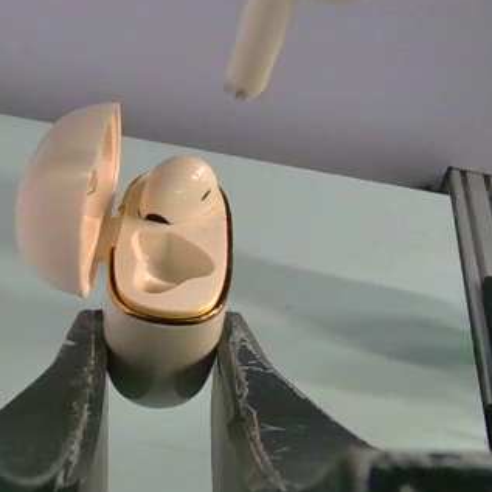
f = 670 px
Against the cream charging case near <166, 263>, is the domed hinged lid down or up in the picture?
up
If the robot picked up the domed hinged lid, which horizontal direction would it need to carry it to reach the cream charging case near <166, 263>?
right
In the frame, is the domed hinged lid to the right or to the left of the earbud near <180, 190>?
left
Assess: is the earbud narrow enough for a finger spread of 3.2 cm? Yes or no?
Yes
